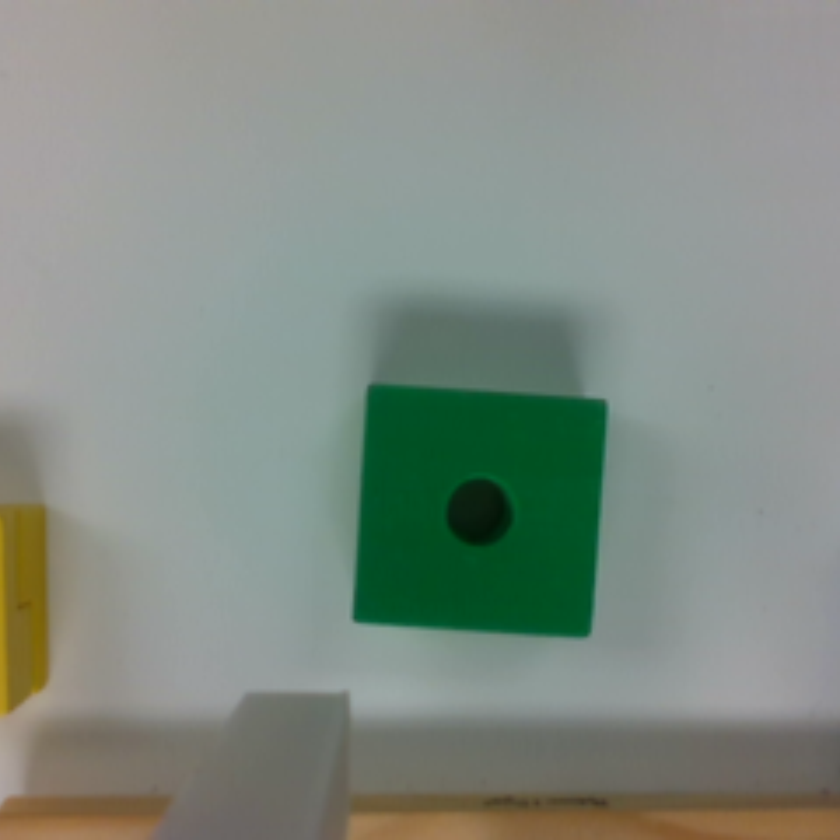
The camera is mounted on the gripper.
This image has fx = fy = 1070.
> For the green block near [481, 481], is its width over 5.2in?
No
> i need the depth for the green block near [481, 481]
27.8cm
